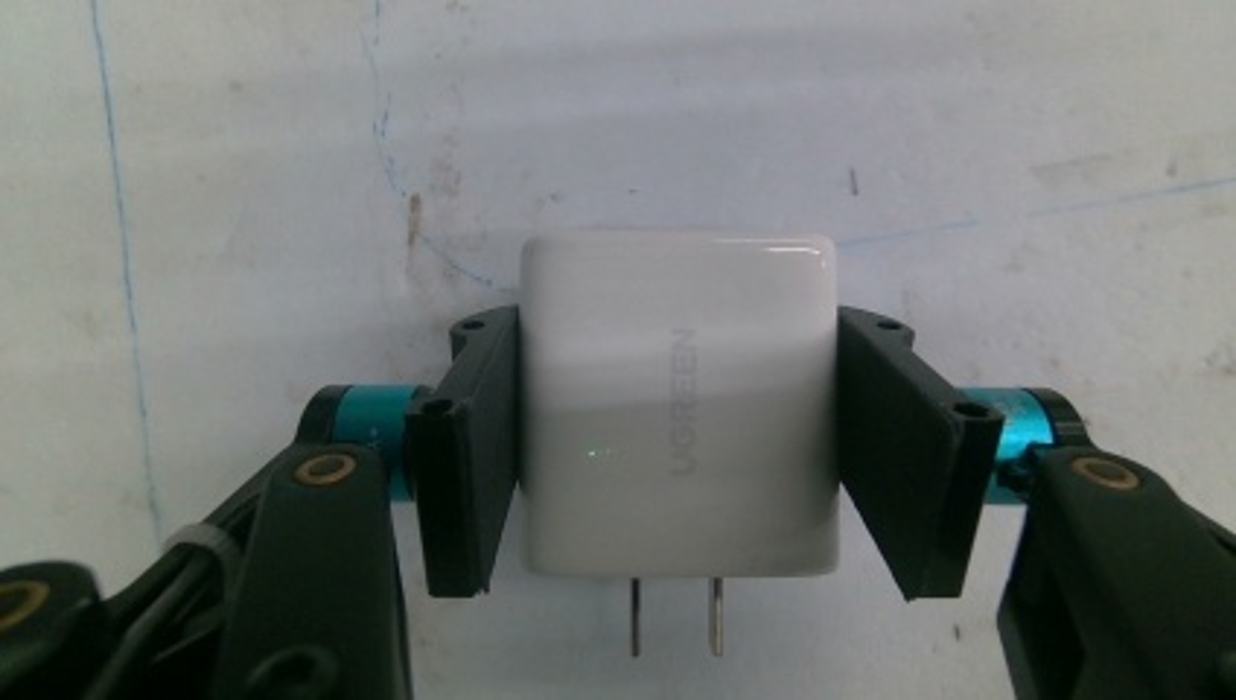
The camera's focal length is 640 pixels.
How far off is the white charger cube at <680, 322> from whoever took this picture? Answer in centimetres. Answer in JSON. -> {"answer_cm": 9.2}
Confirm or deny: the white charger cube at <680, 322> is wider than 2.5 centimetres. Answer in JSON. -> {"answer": true}
